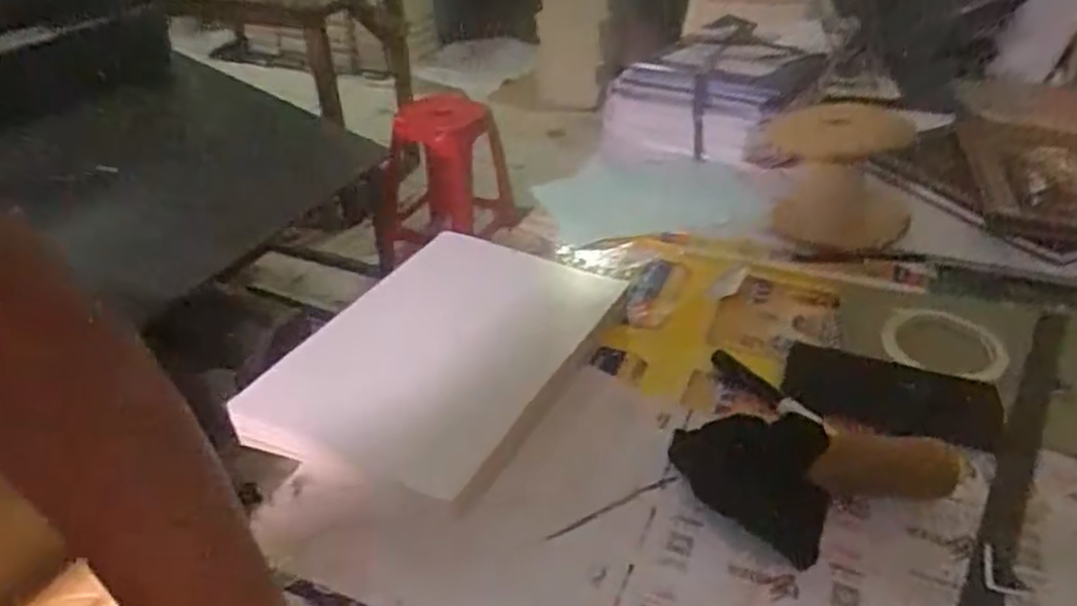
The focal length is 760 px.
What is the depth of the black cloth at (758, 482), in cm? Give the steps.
Edges: (668, 448), (828, 446)
Real size: about 11.3 cm
Size in pixels = sqrt((828 - 668)^2 + (448 - 446)^2) = 160 px
Depth = focal length * real size / size in pixels = 760 * 11.3 / 160 = 53.7 cm
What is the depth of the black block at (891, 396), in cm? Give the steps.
Edges: (783, 374), (1003, 423)
Real size: about 18.3 cm
Size in pixels = sqrt((1003 - 783)^2 + (423 - 374)^2) = 225 px
Depth = focal length * real size / size in pixels = 760 * 18.3 / 225 = 61.8 cm
